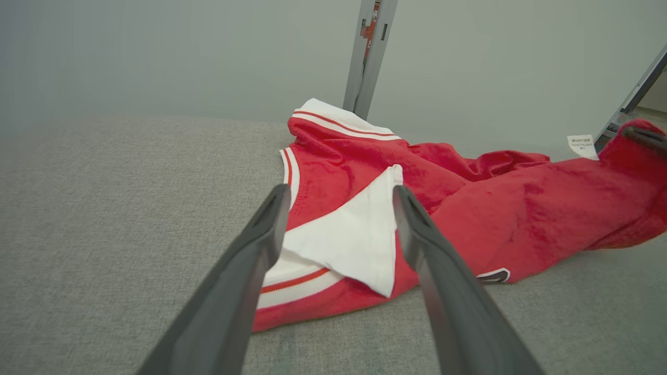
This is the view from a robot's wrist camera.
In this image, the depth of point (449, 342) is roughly 5.7 cm.
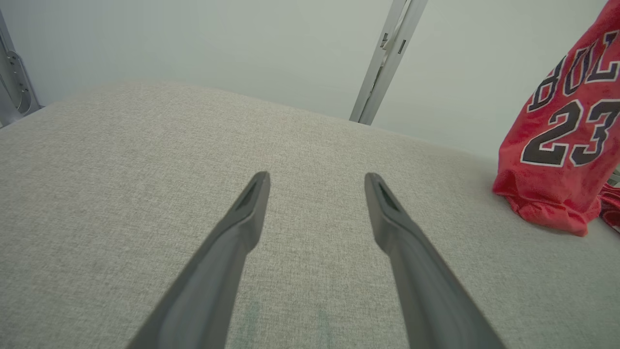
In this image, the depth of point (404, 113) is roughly 73.5 cm.
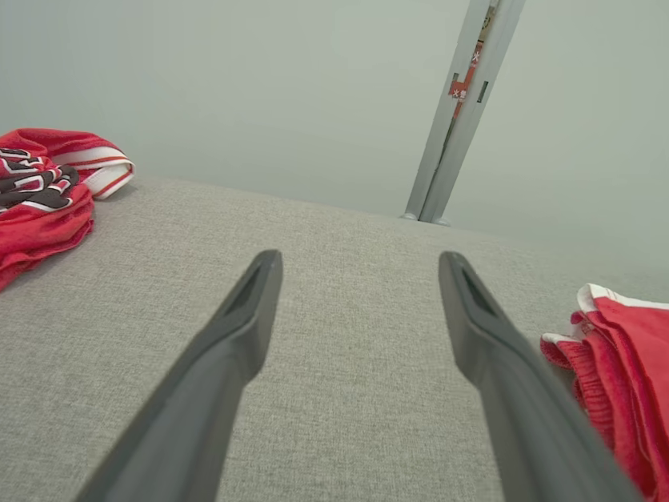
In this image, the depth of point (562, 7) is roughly 56.1 cm.
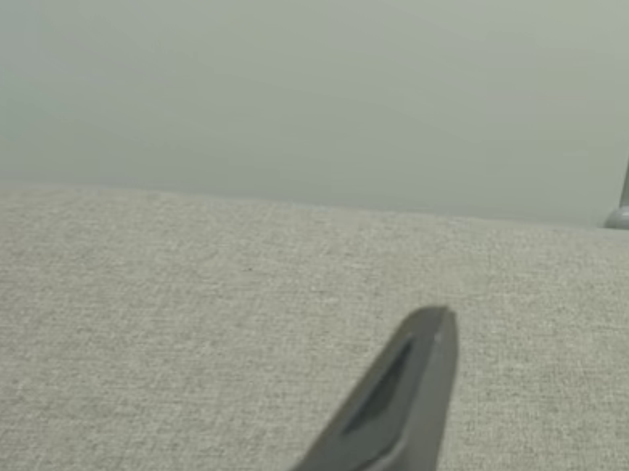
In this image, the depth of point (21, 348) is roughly 28.5 cm.
